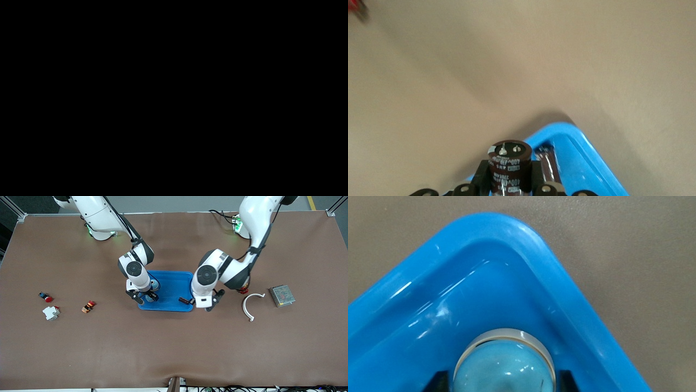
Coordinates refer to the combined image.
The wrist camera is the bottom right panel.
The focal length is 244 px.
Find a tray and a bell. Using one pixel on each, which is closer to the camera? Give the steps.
Tray: pixel (411, 327), depth ≈ 15.8 cm
Bell: pixel (504, 381), depth ≈ 12.3 cm
Depths: 12.3 < 15.8
Closer to the camera: bell
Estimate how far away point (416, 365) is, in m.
0.164
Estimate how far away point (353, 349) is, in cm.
14.6
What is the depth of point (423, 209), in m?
0.154
